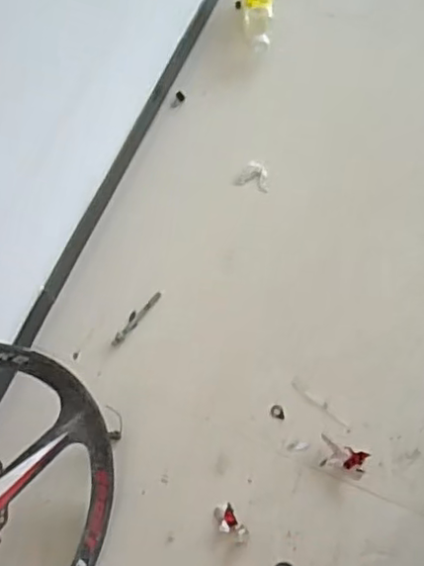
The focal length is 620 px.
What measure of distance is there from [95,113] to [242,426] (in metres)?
0.502

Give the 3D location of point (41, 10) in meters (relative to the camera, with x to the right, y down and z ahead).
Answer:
(-0.199, -0.316, 0.733)

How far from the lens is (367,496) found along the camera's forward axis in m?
0.877

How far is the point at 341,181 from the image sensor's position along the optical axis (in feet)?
3.590

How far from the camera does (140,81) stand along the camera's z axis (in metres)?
0.993

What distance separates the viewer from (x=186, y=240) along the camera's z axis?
1.028 meters

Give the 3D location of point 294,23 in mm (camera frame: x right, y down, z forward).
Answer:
(158, -498, 1205)

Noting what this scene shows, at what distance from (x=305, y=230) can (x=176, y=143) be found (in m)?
0.277

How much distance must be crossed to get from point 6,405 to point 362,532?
551 millimetres

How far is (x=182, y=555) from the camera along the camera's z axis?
0.860m

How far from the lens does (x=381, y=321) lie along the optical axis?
984mm

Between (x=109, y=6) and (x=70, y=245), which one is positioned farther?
(x=70, y=245)

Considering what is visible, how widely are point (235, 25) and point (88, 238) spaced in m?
0.489

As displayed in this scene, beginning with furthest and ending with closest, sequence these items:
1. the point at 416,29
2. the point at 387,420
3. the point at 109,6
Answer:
the point at 416,29 → the point at 387,420 → the point at 109,6

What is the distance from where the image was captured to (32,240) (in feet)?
2.855

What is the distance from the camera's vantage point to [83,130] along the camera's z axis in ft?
2.895

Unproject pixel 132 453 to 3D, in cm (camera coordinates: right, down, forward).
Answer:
(-11.6, 25.0, 91.2)

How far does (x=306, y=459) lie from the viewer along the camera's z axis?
35.29 inches

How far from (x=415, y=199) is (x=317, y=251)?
0.698ft

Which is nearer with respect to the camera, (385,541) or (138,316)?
(385,541)

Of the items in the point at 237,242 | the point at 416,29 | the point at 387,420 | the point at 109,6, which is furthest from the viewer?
the point at 416,29

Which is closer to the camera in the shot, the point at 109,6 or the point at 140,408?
the point at 109,6

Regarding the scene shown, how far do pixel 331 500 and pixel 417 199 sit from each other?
1.738 feet
